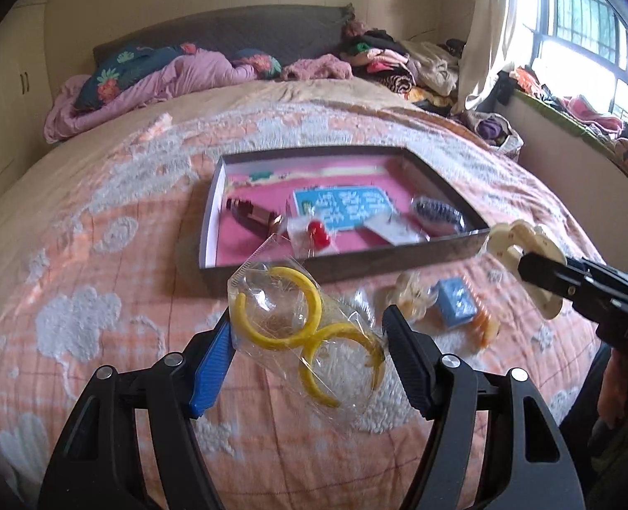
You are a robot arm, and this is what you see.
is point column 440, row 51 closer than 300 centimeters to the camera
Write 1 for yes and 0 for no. 1
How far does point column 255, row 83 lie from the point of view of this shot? 112.3 centimeters
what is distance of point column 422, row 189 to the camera 35.3 centimeters
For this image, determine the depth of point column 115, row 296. 20.0 centimeters
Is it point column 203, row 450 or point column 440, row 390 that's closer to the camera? point column 440, row 390
